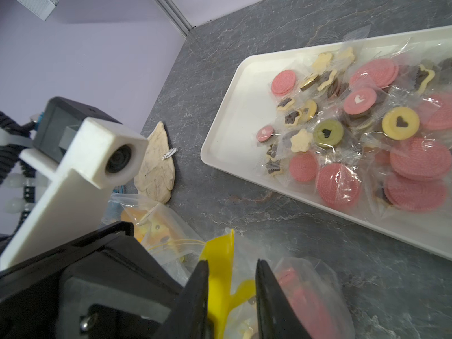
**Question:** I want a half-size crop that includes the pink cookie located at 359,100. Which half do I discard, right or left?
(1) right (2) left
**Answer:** 2

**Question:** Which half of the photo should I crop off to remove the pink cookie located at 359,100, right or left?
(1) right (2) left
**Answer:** 1

